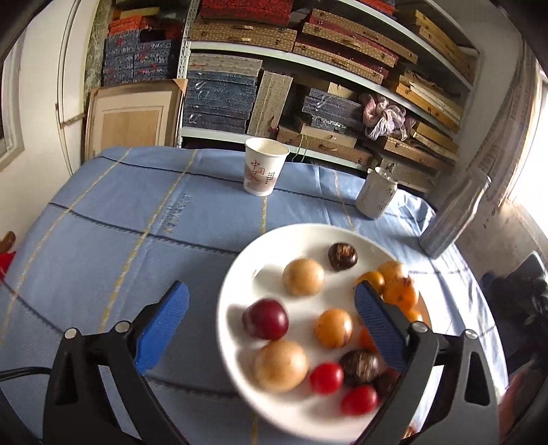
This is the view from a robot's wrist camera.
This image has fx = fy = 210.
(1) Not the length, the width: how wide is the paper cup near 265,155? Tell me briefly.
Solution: Close to 6.0 cm.
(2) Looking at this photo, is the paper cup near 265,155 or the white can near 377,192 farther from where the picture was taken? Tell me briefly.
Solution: The white can.
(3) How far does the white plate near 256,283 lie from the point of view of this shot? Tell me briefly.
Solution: About 21.0 cm from the camera.
